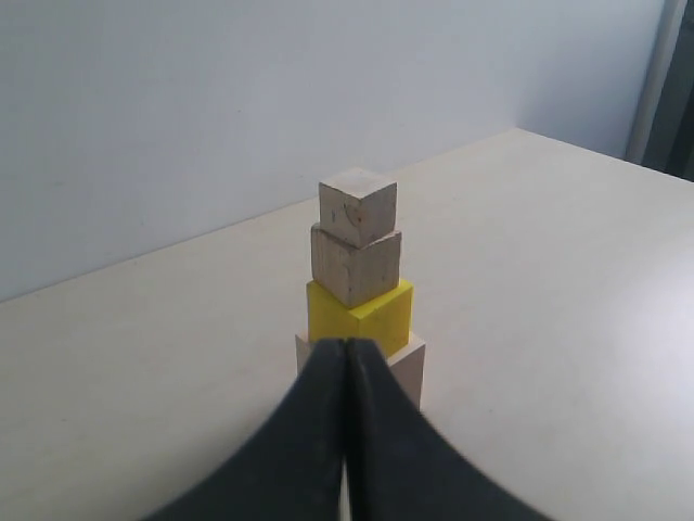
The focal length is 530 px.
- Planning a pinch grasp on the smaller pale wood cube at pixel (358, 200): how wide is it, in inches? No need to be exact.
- 2 in
